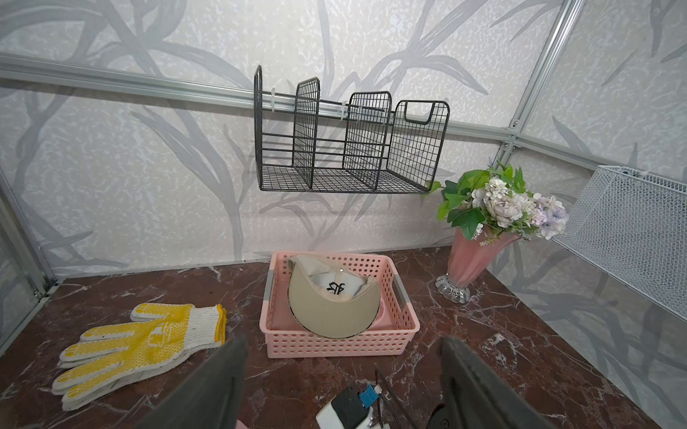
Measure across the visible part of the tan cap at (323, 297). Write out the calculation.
Physical size ≈ 16.2 cm
Edges: (288, 291), (378, 307)
Size in the image = √((378 − 288)² + (307 − 291)²) = 91 px
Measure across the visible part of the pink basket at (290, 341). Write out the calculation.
Physical size ≈ 21.9 cm
Edges: (337, 253), (340, 355)
Size in the image = √((340 − 337)² + (355 − 253)²) = 102 px
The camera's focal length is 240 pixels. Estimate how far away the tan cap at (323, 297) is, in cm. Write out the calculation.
Depth = focal length × physical size / size in the image = 240 × 16.2 / 91 = 42.7 cm
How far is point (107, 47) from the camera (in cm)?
40.5
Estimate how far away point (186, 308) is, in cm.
47.8
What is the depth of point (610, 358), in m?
0.57
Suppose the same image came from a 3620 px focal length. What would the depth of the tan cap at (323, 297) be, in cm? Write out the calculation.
Depth = focal length × physical size / size in the image = 3620 × 16.2 / 91 = 644.4 cm
